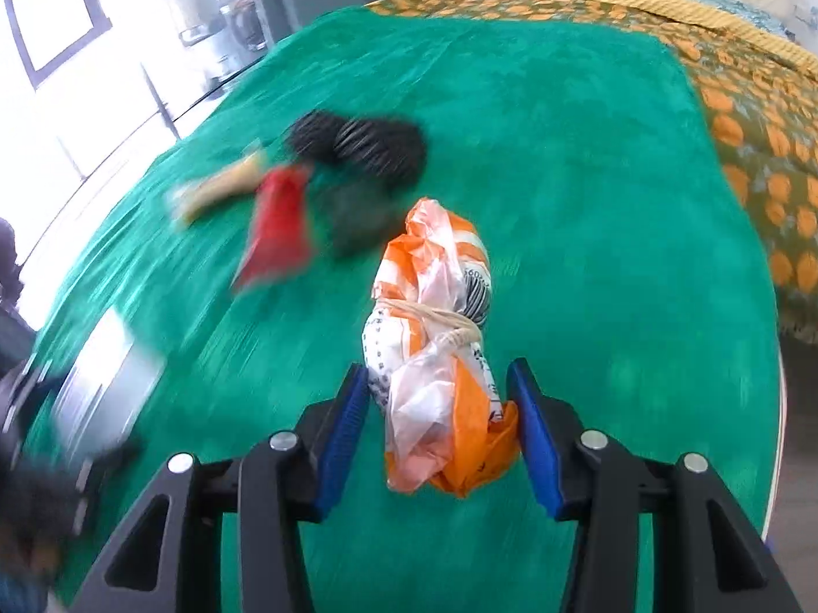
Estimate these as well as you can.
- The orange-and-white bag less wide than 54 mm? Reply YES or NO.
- YES
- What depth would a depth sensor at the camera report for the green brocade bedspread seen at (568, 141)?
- about 247 mm
